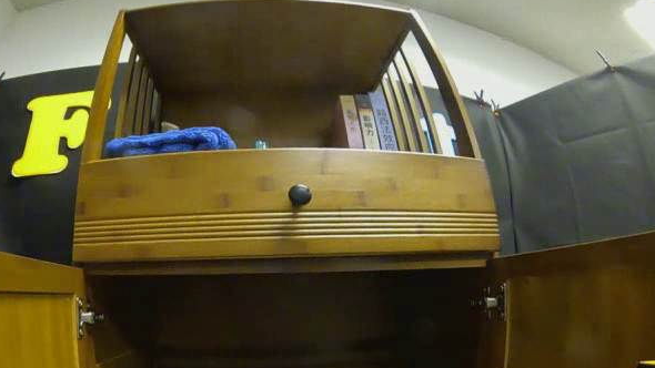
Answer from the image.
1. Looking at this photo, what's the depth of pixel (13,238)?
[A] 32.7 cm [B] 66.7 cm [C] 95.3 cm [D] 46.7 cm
[B]
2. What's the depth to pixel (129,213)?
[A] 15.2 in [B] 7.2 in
[A]
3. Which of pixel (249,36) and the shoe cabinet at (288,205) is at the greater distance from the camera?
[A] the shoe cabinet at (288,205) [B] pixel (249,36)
[B]
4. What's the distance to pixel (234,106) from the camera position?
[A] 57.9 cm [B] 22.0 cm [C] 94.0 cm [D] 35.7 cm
[C]
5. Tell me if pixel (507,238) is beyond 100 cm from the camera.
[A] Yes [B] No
[A]
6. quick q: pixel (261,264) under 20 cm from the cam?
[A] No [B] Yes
[A]
